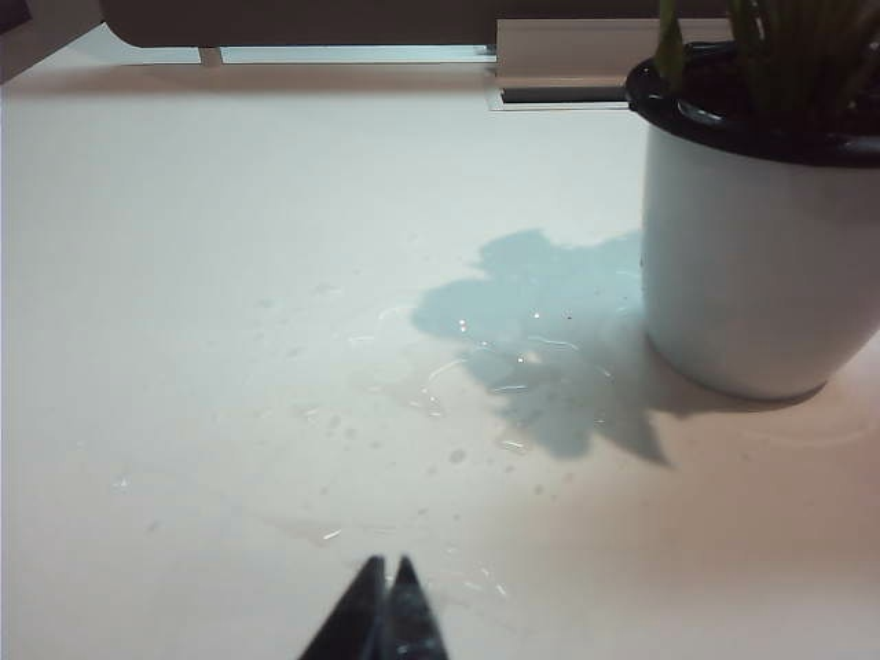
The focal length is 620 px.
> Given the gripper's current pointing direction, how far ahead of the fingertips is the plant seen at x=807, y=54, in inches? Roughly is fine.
Roughly 7 inches ahead of the tips.
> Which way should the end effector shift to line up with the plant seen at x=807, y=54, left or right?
Hmm, right.
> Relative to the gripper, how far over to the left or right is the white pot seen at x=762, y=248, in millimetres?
Close to 121 millimetres right.
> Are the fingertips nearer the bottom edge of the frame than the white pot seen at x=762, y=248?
Yes.
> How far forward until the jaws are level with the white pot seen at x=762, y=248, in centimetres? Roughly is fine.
The white pot seen at x=762, y=248: 15 centimetres.
